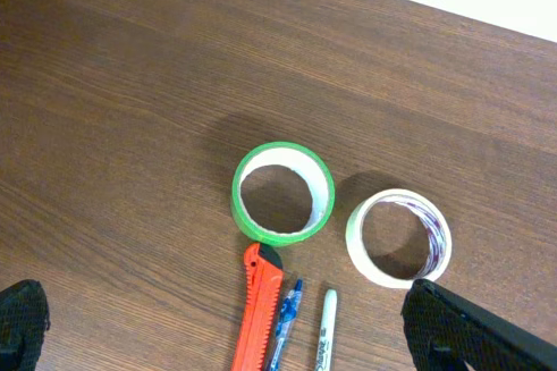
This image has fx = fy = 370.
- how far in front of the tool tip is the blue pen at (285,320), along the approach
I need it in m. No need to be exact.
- 0.16 m.
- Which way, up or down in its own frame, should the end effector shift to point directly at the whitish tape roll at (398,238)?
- Down.
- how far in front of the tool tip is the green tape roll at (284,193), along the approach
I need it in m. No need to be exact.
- 0.25 m.
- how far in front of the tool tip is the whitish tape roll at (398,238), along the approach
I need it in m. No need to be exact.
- 0.22 m.
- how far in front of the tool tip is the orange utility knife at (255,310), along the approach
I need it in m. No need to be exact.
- 0.17 m.
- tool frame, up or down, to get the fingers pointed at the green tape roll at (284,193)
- Down.
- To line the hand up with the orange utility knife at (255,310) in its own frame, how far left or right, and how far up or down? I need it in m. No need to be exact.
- 0.02 m right, then 0.18 m down.
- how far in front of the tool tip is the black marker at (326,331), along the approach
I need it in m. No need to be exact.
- 0.16 m.
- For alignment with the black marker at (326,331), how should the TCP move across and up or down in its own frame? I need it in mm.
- 87 mm right, then 201 mm down.
